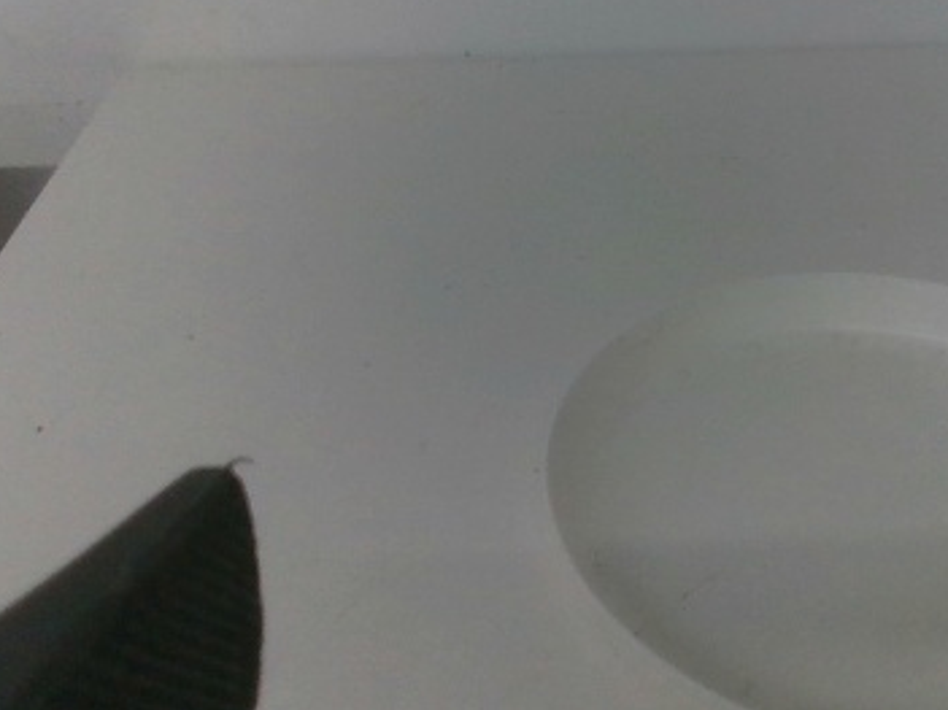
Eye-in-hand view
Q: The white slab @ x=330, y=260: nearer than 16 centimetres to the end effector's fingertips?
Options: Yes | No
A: No
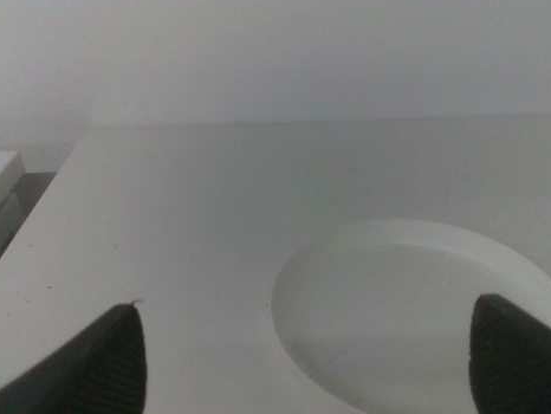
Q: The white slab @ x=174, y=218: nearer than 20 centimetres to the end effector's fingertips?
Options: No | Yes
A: No
